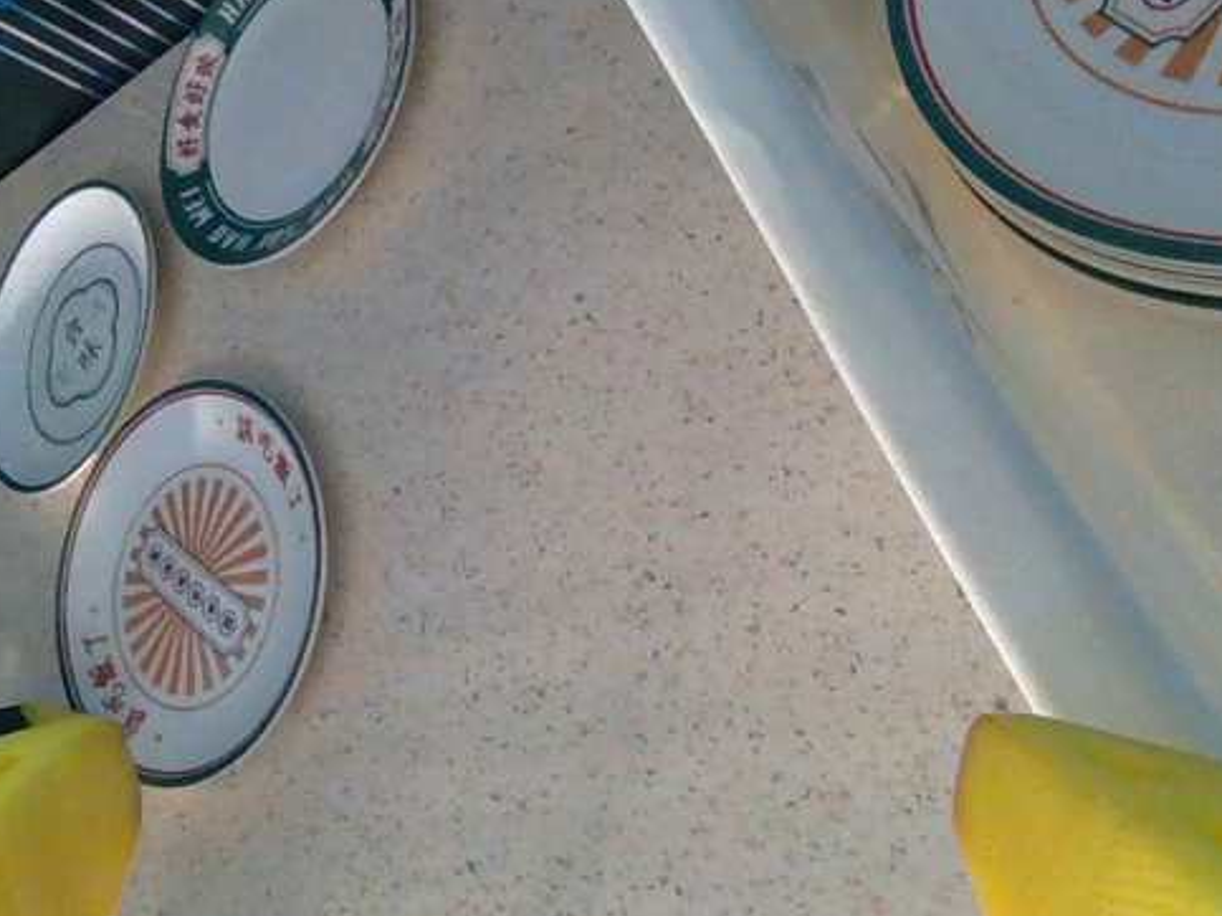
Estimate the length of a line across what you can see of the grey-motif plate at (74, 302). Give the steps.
Physical span ≈ 17.9 cm
Edge pixels: (15, 486), (114, 188)
Span in the image = sqrt((114 - 15)^2 + (486 - 188)^2) = 314 px
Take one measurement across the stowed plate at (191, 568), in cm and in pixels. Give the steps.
Physical span ≈ 18.2 cm
Edge pixels: (162, 782), (219, 383)
Span in the image = sqrt((219 - 162)^2 + (782 - 383)^2) = 403 px
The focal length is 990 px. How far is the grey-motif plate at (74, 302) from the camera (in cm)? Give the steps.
Distance from the camera = focal length * physical span / span in the image = 990 * 17.9 / 314 = 56.4 cm
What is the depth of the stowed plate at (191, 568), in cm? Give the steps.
Distance from the camera = focal length * physical span / span in the image = 990 * 18.2 / 403 = 44.7 cm
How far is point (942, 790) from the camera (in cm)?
26.4
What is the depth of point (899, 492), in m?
0.285
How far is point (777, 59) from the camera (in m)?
0.141
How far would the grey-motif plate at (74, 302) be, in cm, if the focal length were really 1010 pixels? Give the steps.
Distance from the camera = focal length * physical span / span in the image = 1010 * 17.9 / 314 = 57.6 cm
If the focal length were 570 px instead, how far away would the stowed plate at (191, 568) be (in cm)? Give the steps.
Distance from the camera = focal length * physical span / span in the image = 570 * 18.2 / 403 = 25.7 cm
